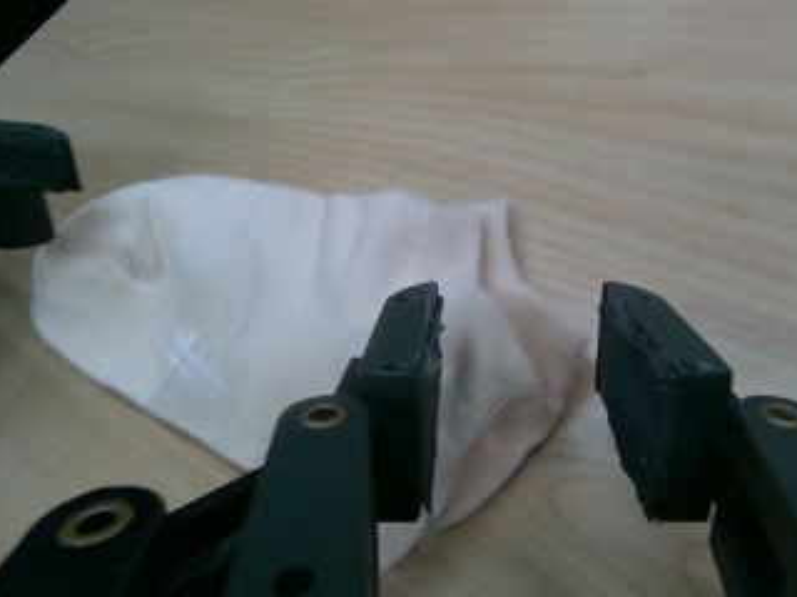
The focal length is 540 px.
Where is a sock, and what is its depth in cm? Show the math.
Location: (275, 299)
Edges: (221, 455), (396, 192)
Span in the image = sqrt((396 - 221)^2 + (455 - 192)^2) = 316 px
Real span: about 9.3 cm
Depth = focal length * real span / span in the image = 540 * 9.3 / 316 = 15.9 cm
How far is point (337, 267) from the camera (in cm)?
16.8
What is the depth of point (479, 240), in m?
0.16
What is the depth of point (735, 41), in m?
0.17
